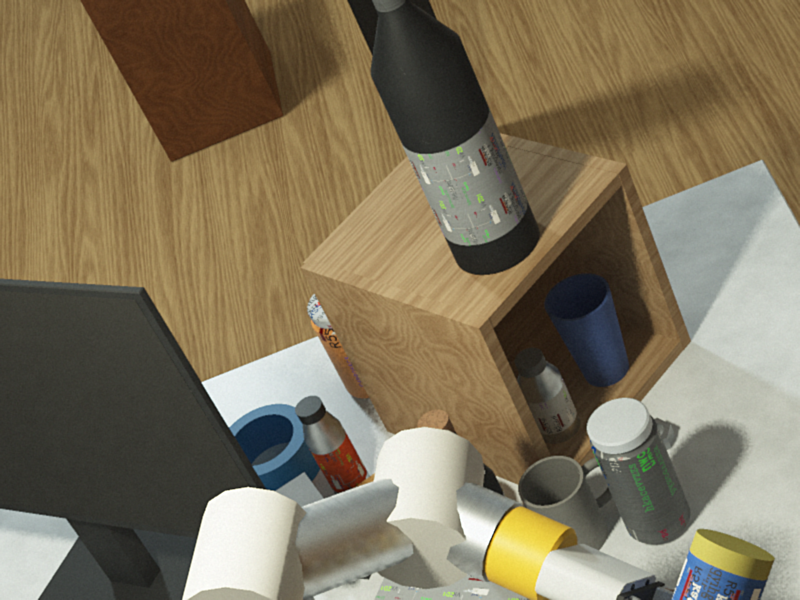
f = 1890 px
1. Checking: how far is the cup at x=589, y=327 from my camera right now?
The camera depth at the cup at x=589, y=327 is 1.9 m.
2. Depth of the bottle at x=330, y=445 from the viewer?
The distance between the camera and the bottle at x=330, y=445 comes out to 2.0 m.
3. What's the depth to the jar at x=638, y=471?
The jar at x=638, y=471 sits 1.8 m from the camera.
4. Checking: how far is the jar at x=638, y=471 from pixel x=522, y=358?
The distance of the jar at x=638, y=471 from pixel x=522, y=358 is about 0.2 m.
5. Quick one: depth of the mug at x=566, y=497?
From the lens, the mug at x=566, y=497 is about 1.9 m away.
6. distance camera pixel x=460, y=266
The distance from the camera to pixel x=460, y=266 is 1.8 m.
